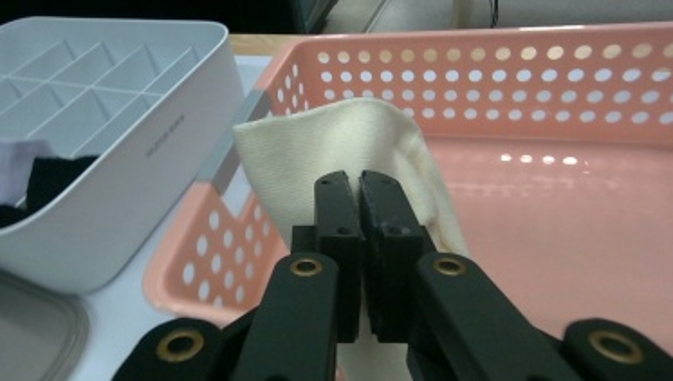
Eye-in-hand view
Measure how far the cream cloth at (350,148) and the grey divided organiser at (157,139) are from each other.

7.9in

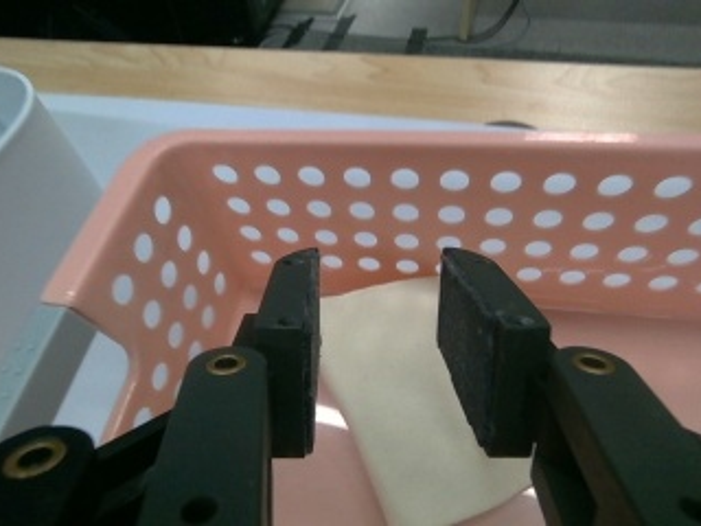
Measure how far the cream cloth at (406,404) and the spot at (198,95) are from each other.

10.8in

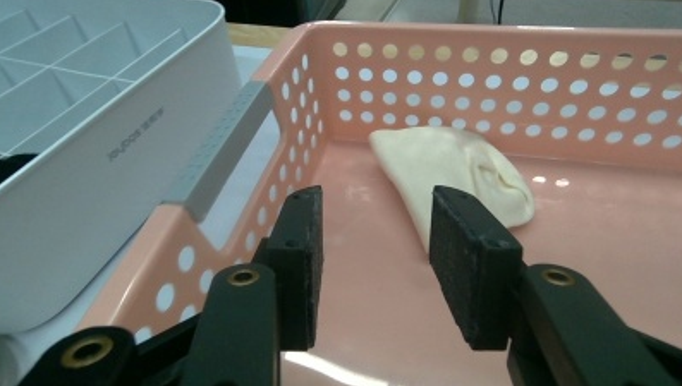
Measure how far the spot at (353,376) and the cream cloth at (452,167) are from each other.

4.8in

